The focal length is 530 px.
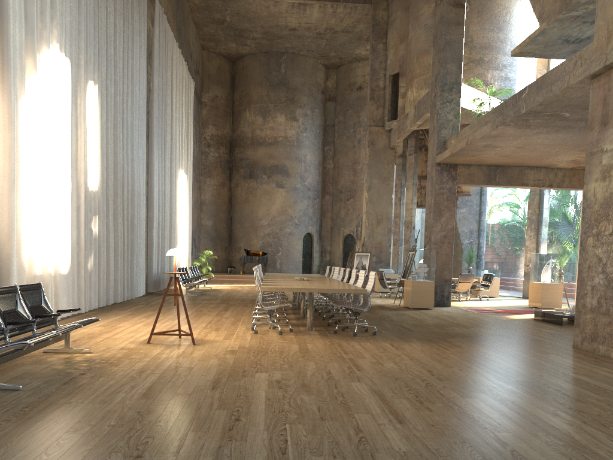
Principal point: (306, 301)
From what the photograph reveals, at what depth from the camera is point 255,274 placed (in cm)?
821

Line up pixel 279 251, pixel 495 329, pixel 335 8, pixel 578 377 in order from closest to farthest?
pixel 578 377 < pixel 495 329 < pixel 335 8 < pixel 279 251

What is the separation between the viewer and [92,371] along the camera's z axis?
5293mm

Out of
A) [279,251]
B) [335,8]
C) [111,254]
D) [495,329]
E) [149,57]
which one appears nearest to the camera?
[495,329]

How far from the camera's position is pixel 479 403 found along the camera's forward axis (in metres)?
4.49

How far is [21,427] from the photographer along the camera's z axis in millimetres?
3557

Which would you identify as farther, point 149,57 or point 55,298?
point 149,57

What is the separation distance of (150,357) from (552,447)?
4.33m

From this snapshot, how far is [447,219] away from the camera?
14.2 meters

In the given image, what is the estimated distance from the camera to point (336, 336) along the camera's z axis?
8249mm

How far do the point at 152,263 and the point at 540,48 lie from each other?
11.6 metres

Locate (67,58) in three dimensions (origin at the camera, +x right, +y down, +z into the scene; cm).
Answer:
(-400, -407, 882)

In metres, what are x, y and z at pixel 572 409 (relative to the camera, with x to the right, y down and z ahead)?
(2.23, 0.91, 4.40)

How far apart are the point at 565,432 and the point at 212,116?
26350 millimetres

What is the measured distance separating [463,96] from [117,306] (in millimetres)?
11124

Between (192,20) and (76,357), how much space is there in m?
21.5

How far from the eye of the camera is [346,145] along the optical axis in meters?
28.0

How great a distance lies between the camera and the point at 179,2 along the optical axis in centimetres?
1980

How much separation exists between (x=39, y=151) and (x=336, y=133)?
2274 centimetres

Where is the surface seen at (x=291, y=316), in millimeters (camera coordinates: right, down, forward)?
(-304, 318, 10905)

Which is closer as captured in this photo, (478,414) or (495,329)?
(478,414)

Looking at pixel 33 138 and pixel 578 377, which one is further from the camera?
pixel 33 138

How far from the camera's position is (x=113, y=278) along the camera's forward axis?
11608mm
